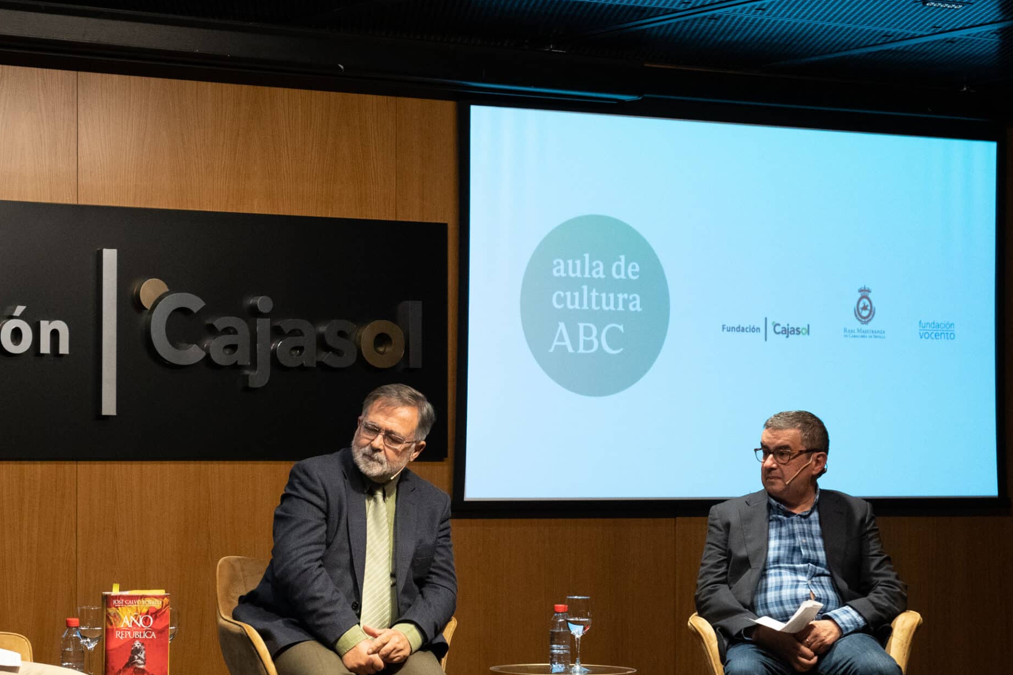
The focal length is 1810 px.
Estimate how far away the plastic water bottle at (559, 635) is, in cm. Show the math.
Opposite edges: (561, 603), (561, 674)
True size ≈ 20.9 cm
Apparent size = 674 - 603 = 71 px
Distance = focal length × true size / apparent size = 1810 × 20.9 / 71 = 532.8 cm
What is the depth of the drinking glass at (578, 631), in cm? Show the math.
Opposite edges: (577, 595), (581, 674)
True size ≈ 23.3 cm
Apparent size = √((581 - 577)² + (674 - 595)²) = 79 px
Distance = focal length × true size / apparent size = 1810 × 23.3 / 79 = 533.8 cm
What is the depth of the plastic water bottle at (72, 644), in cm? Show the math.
Opposite edges: (76, 616), (70, 668)
True size ≈ 14.1 cm
Apparent size = √((76 - 70)² + (668 - 616)²) = 52 px
Distance = focal length × true size / apparent size = 1810 × 14.1 / 52 = 490.8 cm
